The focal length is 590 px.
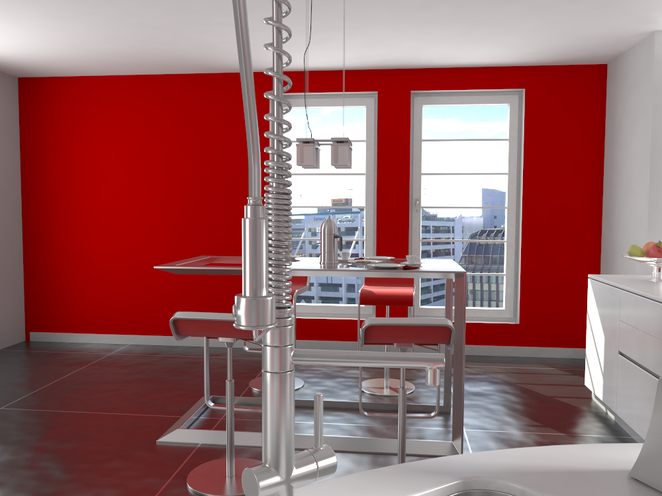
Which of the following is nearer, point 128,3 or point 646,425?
point 646,425

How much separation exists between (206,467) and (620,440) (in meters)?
2.34

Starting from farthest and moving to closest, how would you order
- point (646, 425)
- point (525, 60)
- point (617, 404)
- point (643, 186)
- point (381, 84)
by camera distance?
point (381, 84), point (525, 60), point (643, 186), point (617, 404), point (646, 425)

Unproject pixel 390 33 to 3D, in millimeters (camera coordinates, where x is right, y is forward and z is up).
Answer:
(434, 4259, 1557)

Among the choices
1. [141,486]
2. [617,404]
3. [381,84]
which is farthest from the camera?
[381,84]

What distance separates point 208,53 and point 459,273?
2.99 m

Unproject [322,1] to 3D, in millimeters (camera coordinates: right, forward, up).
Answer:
(-55, 3618, 1519)

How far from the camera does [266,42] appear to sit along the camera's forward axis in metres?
4.50

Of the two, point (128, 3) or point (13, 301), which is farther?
point (13, 301)

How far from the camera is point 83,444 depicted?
329cm

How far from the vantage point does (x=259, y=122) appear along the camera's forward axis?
18.0 ft

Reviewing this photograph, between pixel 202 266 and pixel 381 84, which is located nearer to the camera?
pixel 202 266

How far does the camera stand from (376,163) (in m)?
5.51

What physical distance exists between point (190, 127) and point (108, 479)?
3.54m

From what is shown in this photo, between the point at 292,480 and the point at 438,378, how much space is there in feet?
0.73

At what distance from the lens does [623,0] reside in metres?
3.59

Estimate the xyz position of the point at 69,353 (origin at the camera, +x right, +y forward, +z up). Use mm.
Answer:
(-2390, 5366, -966)

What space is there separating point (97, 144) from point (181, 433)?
3.40 meters

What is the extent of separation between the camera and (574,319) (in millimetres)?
5270

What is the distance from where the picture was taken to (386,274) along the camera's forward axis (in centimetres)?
316

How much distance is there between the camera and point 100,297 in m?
5.76

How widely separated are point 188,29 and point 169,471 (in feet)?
9.72

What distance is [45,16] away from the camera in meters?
3.91
